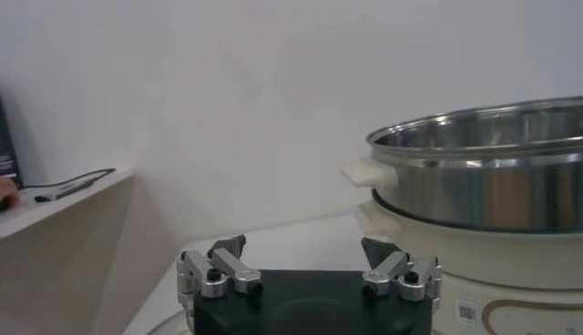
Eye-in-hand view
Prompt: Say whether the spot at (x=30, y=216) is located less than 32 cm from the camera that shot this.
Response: No

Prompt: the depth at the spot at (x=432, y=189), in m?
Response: Approximately 0.289 m

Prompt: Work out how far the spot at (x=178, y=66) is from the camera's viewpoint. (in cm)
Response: Approximately 64.6 cm

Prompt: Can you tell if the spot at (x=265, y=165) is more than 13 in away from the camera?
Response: Yes

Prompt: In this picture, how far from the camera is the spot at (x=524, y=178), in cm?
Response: Approximately 24.1 cm

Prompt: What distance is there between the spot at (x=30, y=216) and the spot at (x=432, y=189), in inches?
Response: Approximately 21.0 in

